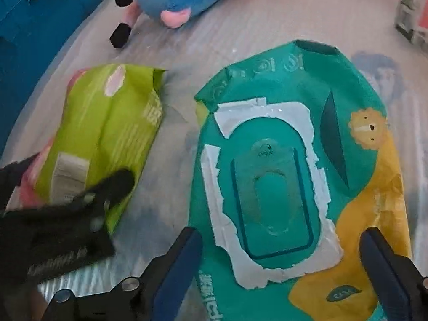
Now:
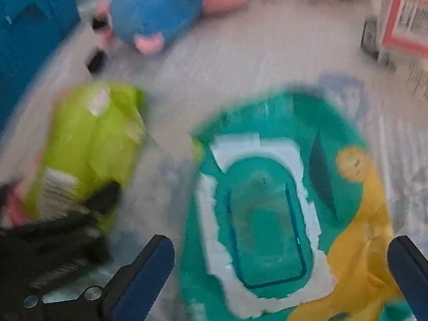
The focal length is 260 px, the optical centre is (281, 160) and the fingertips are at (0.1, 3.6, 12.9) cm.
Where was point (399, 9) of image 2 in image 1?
out of view
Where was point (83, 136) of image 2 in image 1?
[96, 118]
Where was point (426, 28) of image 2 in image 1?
out of view
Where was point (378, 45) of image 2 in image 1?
[414, 26]
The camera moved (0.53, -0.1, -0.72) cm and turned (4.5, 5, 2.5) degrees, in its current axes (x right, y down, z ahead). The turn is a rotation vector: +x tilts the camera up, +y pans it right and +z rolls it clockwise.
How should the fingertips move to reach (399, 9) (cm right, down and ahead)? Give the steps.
Match in image 1: out of view, so can't triangulate
Depth by eye ≈ 15.5 cm
Right of the camera ≈ 8.8 cm
Down from the camera ≈ -11.2 cm
Offset = (right, down, depth) - fingertips = (8.8, -11.2, 15.5) - (0.1, 3.6, 12.9) = (8.7, -14.8, 2.6) cm
Between the fingers? no
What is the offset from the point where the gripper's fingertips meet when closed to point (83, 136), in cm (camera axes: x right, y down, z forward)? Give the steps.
Match in image 1: (96, 118)
Lens distortion: too large to triangulate
Depth by eye ≈ 14.5 cm
Right of the camera ≈ -14.1 cm
Down from the camera ≈ -1.7 cm
Offset = (right, down, depth) - fingertips = (-14.1, -1.7, 14.5) - (0.1, 3.6, 12.9) = (-14.2, -5.3, 1.6) cm
Between the fingers? no
